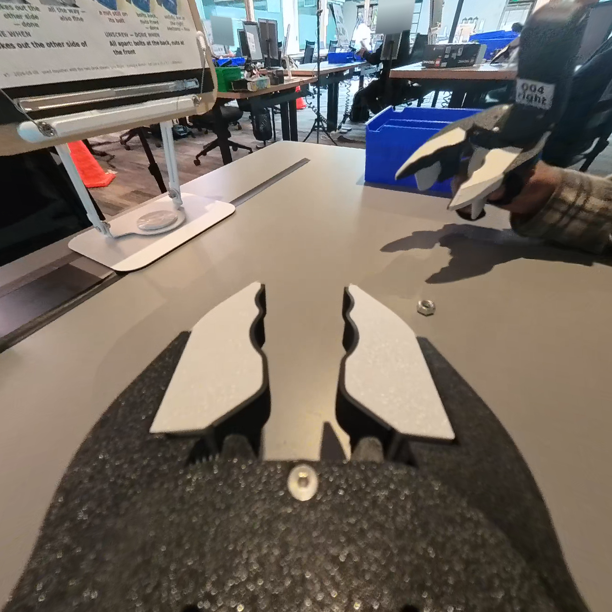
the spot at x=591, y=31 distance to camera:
1.628 m.
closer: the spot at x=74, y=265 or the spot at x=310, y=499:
The spot at x=310, y=499.
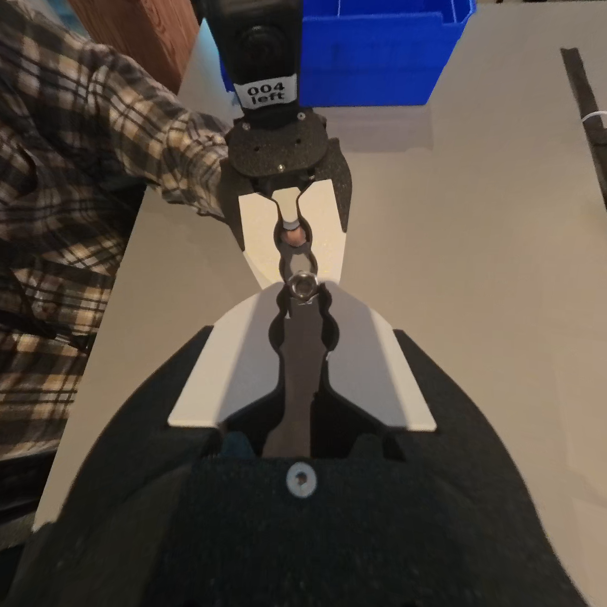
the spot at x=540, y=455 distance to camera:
0.231 m.
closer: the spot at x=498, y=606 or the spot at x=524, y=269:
The spot at x=498, y=606.
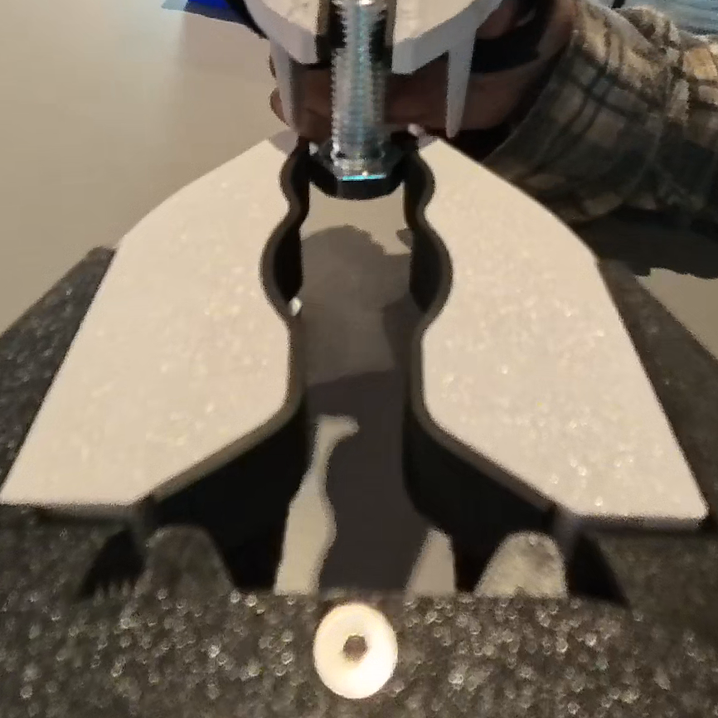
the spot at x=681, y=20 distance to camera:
3.144 m.
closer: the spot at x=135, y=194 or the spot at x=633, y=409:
The spot at x=633, y=409.
